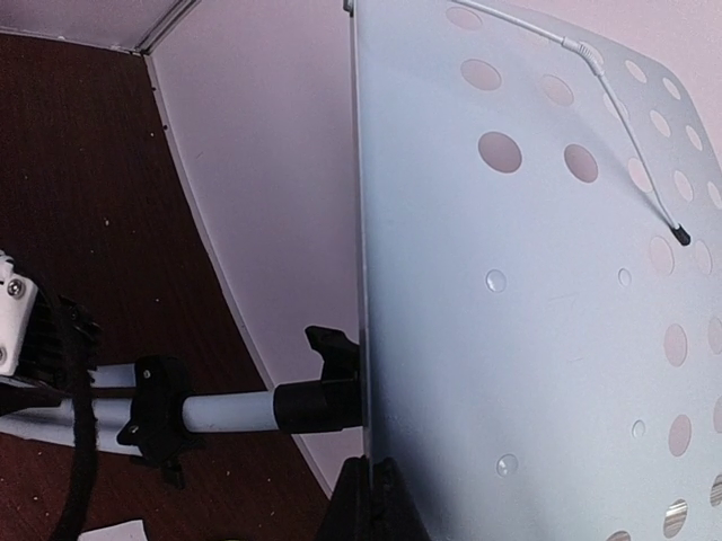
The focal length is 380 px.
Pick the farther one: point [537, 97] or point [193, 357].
It would be point [193, 357].
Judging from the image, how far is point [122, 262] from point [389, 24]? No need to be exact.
Just about 50 centimeters.
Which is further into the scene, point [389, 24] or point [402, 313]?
That's point [389, 24].
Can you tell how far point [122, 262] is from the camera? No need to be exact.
47 centimeters from the camera.
